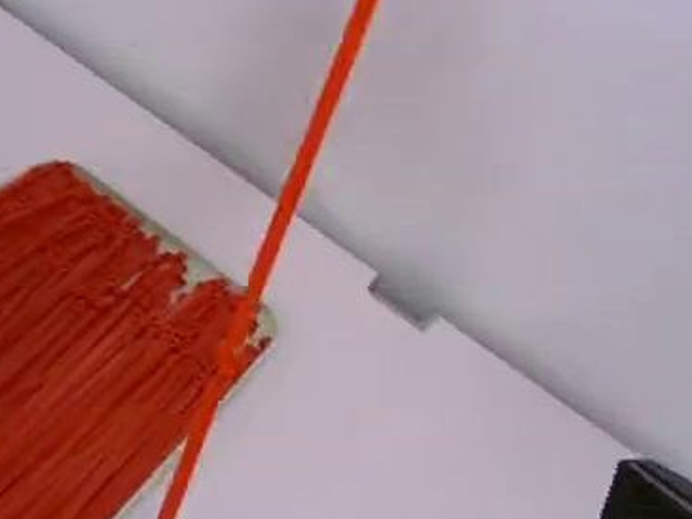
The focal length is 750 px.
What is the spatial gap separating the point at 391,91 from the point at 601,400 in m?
0.34

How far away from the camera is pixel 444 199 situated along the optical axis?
2.221ft

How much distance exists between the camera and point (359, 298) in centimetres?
69.4

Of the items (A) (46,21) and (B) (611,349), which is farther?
(A) (46,21)

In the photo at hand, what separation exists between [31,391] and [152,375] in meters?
0.09

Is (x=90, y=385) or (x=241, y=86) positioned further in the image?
(x=241, y=86)

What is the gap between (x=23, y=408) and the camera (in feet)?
1.59

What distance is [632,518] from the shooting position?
94 mm

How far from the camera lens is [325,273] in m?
0.70

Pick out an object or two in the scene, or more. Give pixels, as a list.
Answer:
- tie (296, 196)

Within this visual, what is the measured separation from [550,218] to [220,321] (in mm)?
286

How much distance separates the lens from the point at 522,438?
2.166 feet

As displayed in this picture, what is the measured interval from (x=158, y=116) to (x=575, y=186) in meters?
0.42

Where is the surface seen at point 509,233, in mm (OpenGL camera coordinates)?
(139, 23, -667)

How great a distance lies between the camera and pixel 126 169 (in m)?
0.68

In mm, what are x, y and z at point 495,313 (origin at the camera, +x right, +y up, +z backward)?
(137, -50, -715)

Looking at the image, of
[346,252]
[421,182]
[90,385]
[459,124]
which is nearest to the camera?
[90,385]

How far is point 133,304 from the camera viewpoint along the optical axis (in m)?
0.57
